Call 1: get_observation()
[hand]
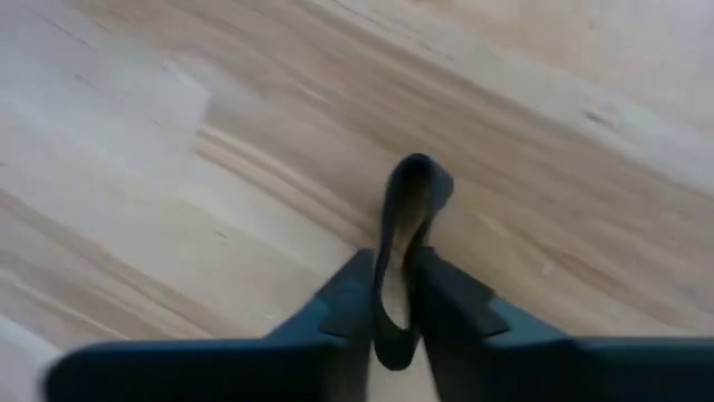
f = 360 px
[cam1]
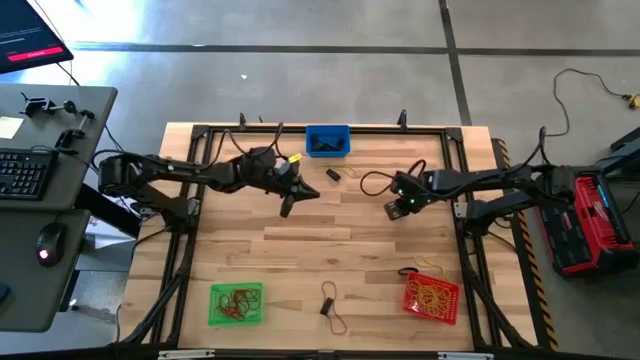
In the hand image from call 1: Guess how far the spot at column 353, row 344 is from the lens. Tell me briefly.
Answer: About 0.06 meters.
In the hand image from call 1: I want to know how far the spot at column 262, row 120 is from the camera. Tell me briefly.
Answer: Depth: 0.12 meters.
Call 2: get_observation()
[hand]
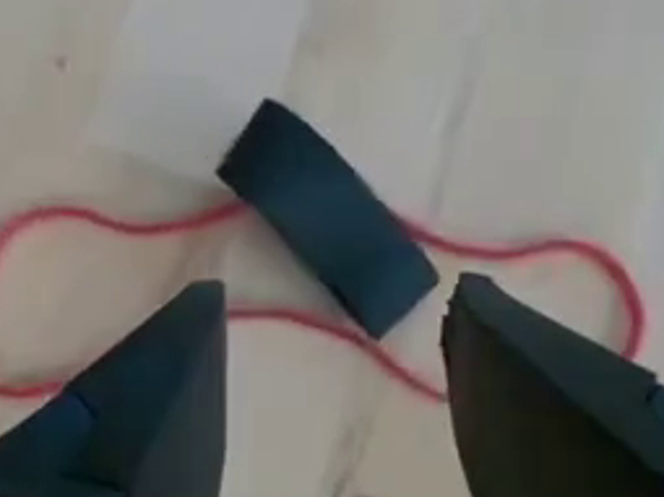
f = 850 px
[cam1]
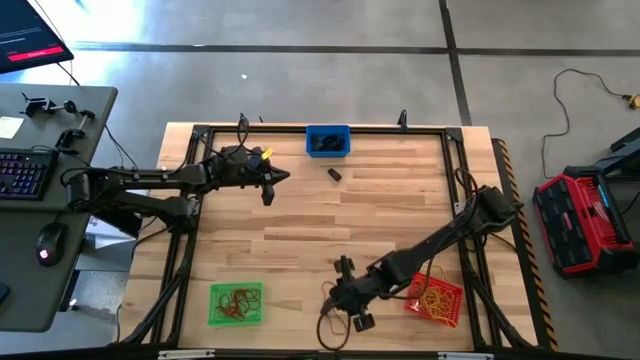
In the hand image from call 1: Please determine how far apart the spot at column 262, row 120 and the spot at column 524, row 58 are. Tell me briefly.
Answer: Around 0.08 meters.
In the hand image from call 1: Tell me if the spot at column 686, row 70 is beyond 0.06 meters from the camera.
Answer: Yes.
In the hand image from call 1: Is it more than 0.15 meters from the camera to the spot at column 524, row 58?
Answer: No.
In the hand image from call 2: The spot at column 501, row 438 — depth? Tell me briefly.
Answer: Around 0.09 meters.
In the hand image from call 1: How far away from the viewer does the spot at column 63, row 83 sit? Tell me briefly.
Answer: 0.13 meters, roughly.
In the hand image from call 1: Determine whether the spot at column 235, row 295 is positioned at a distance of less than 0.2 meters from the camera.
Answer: Yes.
